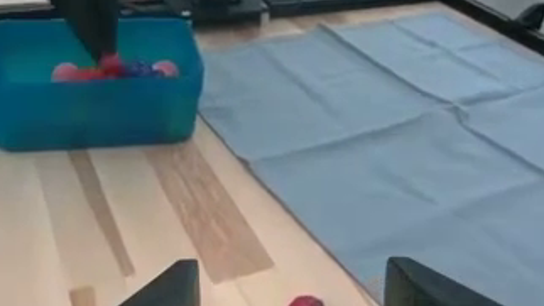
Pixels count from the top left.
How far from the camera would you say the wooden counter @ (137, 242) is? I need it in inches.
14.8 inches

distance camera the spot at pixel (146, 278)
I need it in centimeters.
35.0 centimeters

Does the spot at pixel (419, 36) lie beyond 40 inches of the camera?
no

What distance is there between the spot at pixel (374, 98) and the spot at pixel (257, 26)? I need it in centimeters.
21.2 centimeters

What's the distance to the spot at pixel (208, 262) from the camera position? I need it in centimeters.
36.7 centimeters

